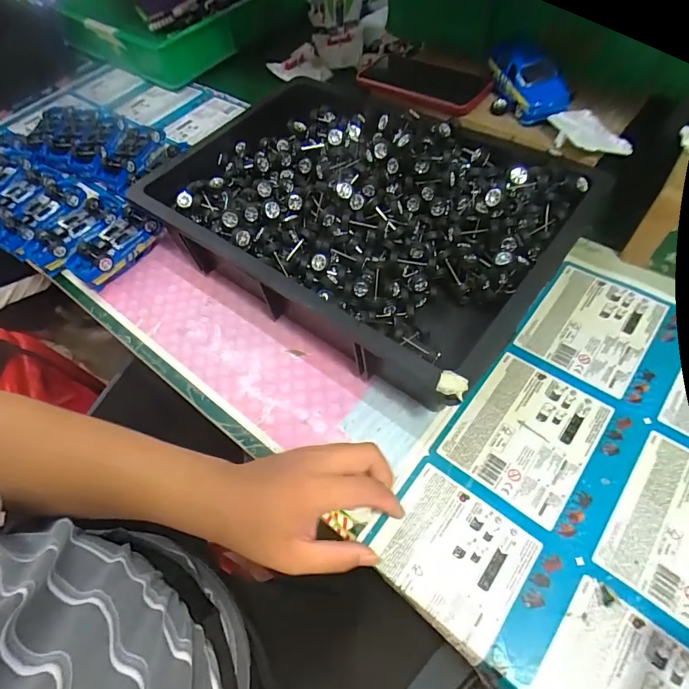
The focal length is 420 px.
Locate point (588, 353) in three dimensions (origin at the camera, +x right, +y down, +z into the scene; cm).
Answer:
(25.7, 1.0, 43.8)

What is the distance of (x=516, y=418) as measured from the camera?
0.401m

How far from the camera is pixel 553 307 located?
0.478 m

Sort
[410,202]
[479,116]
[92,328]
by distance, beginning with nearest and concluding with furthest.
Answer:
[410,202], [479,116], [92,328]

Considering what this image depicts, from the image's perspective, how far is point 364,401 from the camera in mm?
417

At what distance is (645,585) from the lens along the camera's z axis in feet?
1.045

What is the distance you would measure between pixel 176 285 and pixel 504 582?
0.474 m

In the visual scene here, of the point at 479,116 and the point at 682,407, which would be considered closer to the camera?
the point at 682,407

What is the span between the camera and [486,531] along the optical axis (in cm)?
34.6

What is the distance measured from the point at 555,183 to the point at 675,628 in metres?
0.419

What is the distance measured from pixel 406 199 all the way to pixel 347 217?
76 mm

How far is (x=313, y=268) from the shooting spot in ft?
1.401

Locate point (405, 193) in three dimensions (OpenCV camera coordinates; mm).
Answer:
(70, -173, 478)

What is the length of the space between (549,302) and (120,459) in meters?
0.464

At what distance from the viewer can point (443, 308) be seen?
18.41 inches

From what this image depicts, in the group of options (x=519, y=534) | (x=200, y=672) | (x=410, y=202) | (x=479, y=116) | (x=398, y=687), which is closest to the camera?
(x=200, y=672)

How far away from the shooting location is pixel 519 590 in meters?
0.322

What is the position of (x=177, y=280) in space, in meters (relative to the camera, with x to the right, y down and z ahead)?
(-0.215, -0.082, 0.537)

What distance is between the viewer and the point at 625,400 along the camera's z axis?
40.7cm

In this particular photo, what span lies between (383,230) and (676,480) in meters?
0.360

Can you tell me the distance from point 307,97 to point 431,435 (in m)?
0.537

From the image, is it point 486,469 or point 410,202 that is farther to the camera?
point 410,202

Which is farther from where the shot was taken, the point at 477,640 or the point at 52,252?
the point at 52,252
